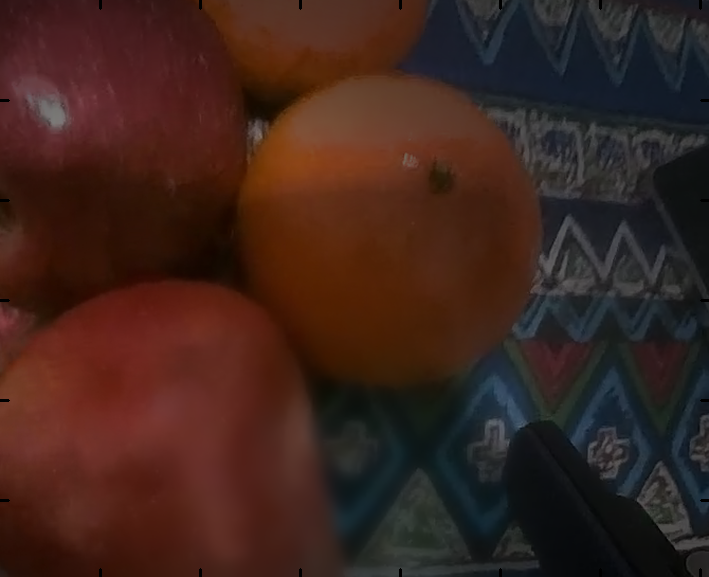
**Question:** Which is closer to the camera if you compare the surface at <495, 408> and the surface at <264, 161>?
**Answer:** the surface at <264, 161>

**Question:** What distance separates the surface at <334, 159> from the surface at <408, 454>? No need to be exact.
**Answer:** ~8 cm

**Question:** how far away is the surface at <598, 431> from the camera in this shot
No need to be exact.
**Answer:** ~17 cm

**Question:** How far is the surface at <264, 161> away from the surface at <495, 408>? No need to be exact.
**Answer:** ~9 cm

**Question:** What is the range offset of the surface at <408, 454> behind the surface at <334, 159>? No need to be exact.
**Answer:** ~4 cm

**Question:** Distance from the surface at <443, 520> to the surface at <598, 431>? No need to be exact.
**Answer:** ~5 cm

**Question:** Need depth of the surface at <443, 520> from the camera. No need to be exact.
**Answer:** ~15 cm

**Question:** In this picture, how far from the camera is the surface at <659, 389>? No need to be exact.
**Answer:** ~17 cm

